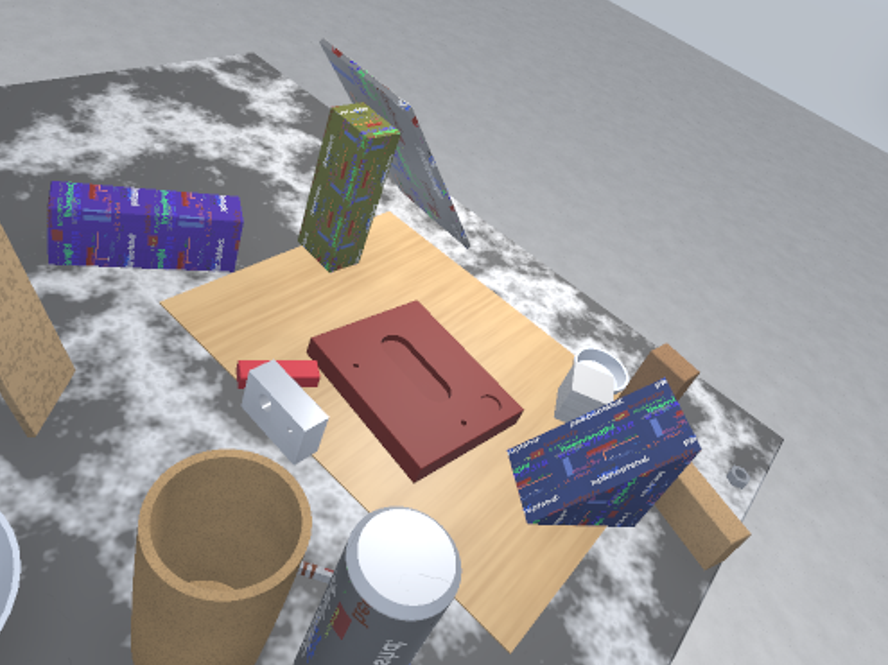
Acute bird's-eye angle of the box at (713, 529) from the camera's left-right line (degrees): 60
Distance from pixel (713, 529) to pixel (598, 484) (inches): 3.7
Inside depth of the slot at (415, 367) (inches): 0.3
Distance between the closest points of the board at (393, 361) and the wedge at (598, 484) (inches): 0.6
